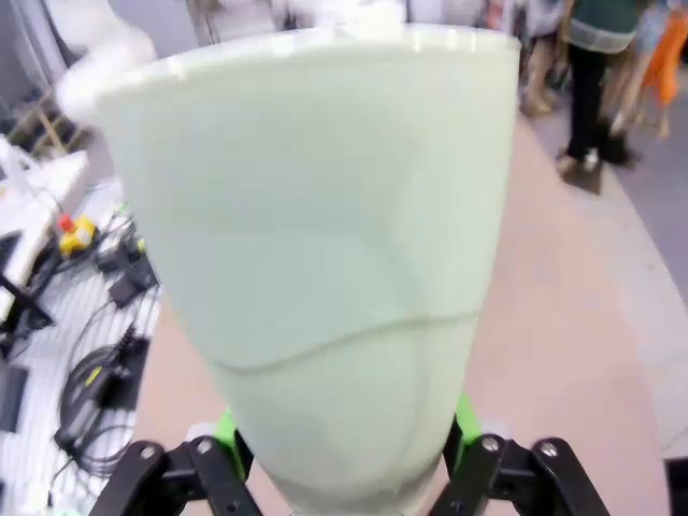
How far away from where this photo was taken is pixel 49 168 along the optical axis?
0.934 m

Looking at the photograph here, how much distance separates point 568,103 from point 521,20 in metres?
0.645

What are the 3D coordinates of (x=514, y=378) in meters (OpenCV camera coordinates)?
(0.176, 0.113, 0.374)

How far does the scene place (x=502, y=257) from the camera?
18.32 inches

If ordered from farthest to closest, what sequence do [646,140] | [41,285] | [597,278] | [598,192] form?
[646,140] → [598,192] → [41,285] → [597,278]

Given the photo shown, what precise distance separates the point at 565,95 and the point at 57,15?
9.244 ft

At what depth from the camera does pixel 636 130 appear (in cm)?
193.2

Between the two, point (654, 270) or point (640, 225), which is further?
point (640, 225)

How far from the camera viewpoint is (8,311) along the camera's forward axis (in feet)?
2.077

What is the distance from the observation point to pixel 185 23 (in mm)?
2852

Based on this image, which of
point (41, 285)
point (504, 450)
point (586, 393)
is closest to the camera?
point (504, 450)

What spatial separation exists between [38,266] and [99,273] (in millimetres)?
219

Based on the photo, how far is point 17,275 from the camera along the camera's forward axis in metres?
0.681

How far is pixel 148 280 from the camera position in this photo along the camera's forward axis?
66.8cm

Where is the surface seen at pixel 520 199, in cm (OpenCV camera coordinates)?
(25.2, -10.4, 52.0)

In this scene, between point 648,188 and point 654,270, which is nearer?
point 654,270

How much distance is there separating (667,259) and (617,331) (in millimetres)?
1511

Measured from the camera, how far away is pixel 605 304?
15.97 inches

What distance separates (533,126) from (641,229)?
0.898 metres

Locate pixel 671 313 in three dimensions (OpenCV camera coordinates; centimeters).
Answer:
(134.6, 17.3, 121.0)

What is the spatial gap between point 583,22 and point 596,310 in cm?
142.7

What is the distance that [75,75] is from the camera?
1.657ft

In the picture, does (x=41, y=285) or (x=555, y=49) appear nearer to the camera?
(x=41, y=285)
